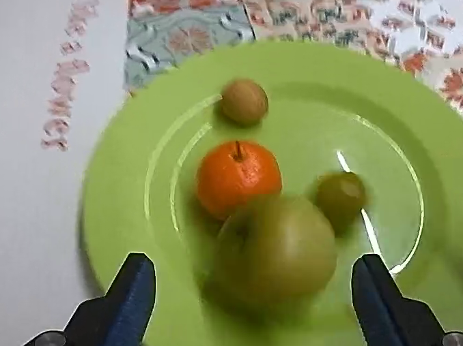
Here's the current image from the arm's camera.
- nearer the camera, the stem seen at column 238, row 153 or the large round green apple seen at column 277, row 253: The large round green apple.
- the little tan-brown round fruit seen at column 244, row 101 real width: 2.9 cm.
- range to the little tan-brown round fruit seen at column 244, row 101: 23.4 cm.
